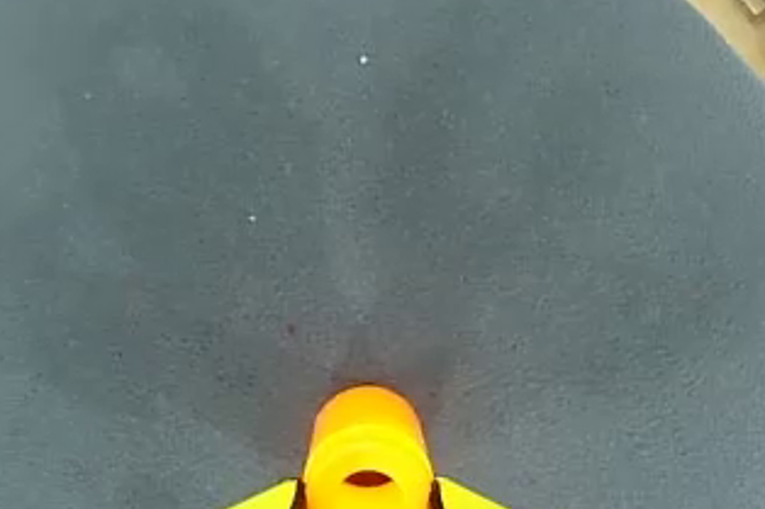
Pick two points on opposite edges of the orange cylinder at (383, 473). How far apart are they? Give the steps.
Real span ≈ 3.1 cm
Opposite edges: (308, 461), (433, 481)
Apparent span = √((433 − 308)² + (481 − 461)²) = 127 px
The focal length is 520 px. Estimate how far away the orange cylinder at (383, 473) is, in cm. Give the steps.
Distance = focal length × real span / apparent span = 520 × 3.1 / 127 = 12.7 cm
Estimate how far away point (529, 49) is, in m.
0.16
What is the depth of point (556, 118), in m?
0.15
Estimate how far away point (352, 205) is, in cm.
15.2
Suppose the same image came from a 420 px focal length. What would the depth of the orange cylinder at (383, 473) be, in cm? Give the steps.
Distance = focal length × real span / apparent span = 420 × 3.1 / 127 = 10.3 cm
